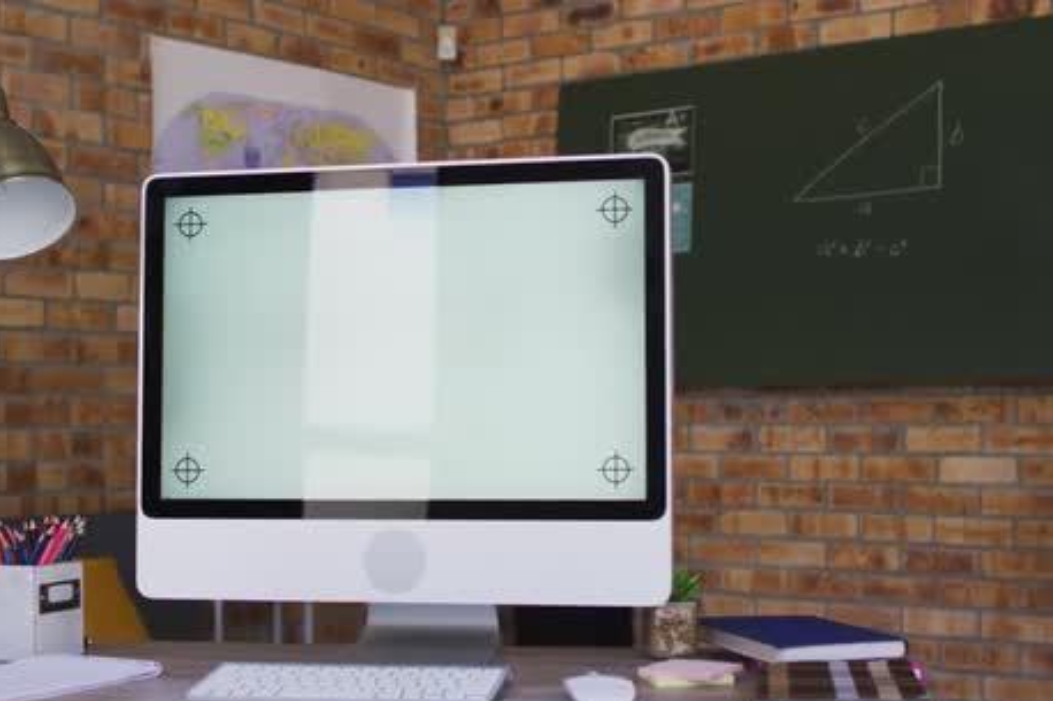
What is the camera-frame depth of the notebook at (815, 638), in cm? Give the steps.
Edges: (703, 638), (904, 638)
Physical size parallel to the image plane ≈ 22.5 cm
Apparent size = 904 − 703 = 201 px
Focal length ≈ 1520 px
Distance from the camera = focal length × physical size ÷ apparent size = 1520 × 22.5 ÷ 201 = 170.1 cm
